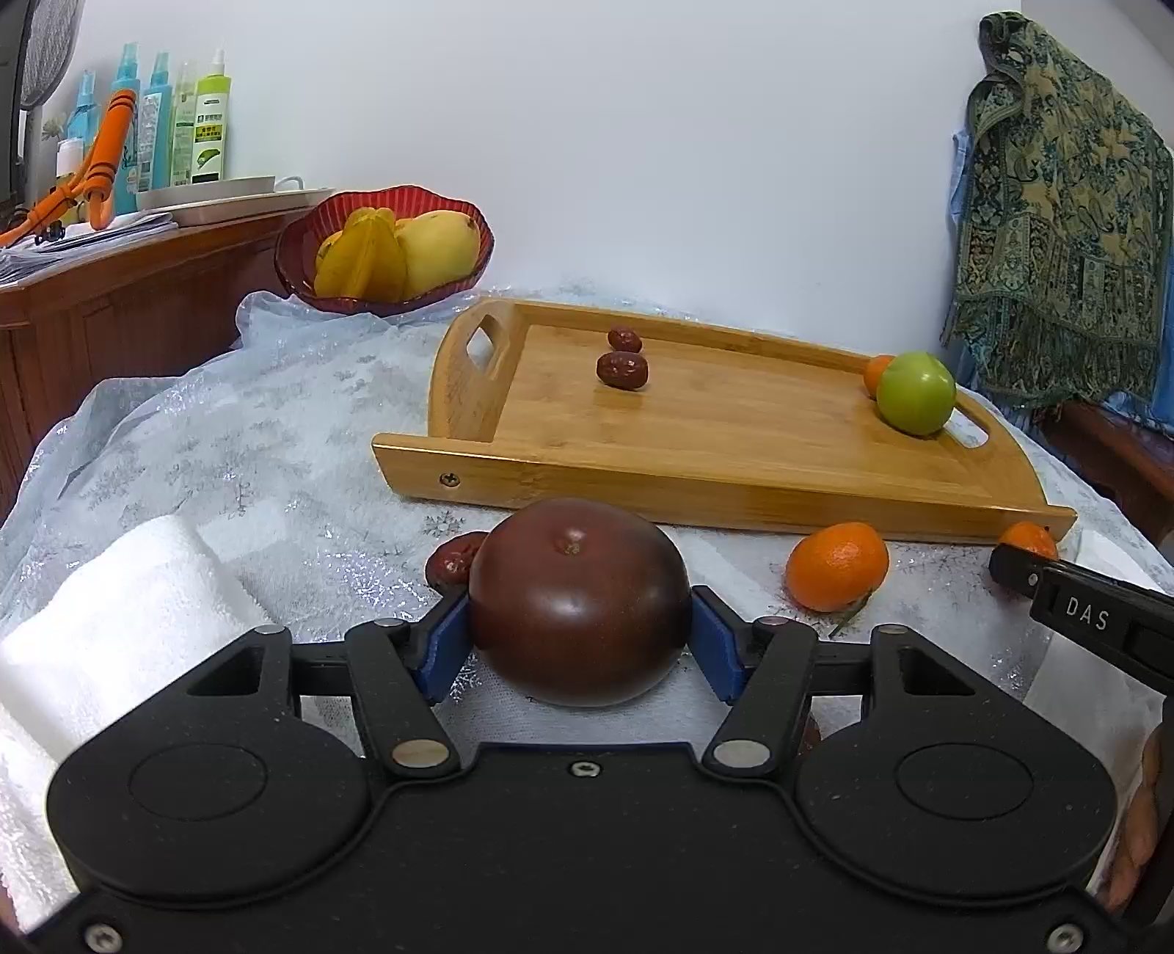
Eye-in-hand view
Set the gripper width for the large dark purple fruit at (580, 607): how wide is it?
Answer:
0.056 m
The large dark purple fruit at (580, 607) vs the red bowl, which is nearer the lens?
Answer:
The large dark purple fruit
